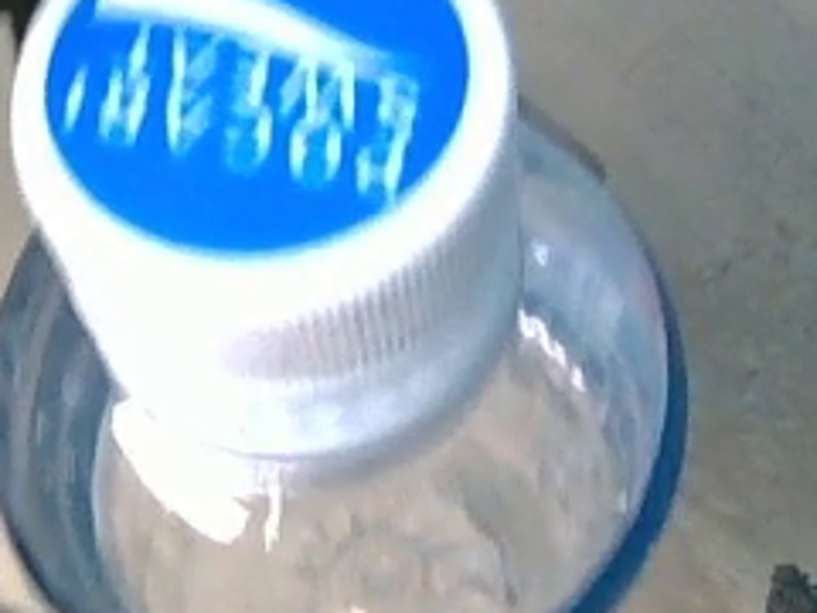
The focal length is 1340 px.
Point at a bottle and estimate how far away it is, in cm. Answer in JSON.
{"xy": [335, 400], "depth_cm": 8.4}
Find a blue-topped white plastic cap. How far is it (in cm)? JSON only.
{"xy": [267, 165], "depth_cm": 7.5}
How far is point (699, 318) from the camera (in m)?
0.37
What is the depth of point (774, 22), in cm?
41.9
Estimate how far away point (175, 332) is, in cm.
7.6
